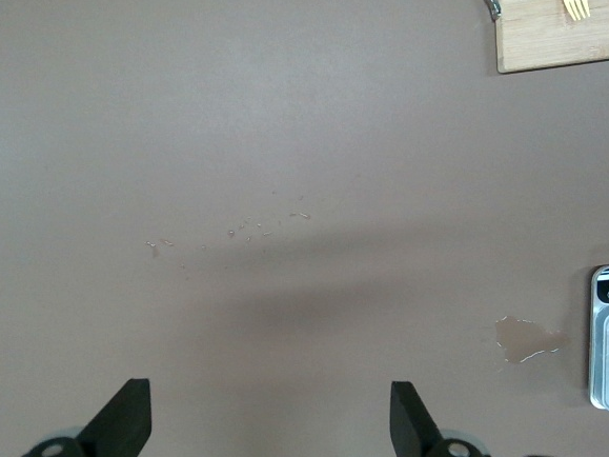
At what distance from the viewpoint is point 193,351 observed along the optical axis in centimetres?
56.0

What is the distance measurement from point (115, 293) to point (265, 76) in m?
0.346

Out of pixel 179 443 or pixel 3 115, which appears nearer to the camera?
pixel 3 115

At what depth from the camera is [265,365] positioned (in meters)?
0.565

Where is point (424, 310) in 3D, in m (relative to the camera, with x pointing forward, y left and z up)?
(0.550, -0.162, -0.110)

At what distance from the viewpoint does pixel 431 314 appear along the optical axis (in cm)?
55.1

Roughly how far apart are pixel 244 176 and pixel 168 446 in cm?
41.4

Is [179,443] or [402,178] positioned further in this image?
[179,443]

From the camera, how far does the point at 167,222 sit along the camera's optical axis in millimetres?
526

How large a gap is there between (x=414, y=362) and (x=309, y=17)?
466mm

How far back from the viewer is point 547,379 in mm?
570

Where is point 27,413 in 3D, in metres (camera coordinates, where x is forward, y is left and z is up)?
(0.577, 0.403, -0.269)

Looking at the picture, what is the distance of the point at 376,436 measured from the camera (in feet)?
1.922

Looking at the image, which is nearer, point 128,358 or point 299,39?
point 299,39

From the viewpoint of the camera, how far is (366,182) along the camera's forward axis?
20.40 inches

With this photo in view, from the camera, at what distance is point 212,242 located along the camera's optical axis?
0.532m

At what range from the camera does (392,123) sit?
1.655ft

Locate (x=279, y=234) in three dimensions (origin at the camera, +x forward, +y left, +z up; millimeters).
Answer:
(530, 33, -8)

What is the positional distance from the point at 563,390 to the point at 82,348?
67.9 centimetres

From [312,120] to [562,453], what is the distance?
596 mm

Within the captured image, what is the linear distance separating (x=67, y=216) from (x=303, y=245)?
31.0 centimetres
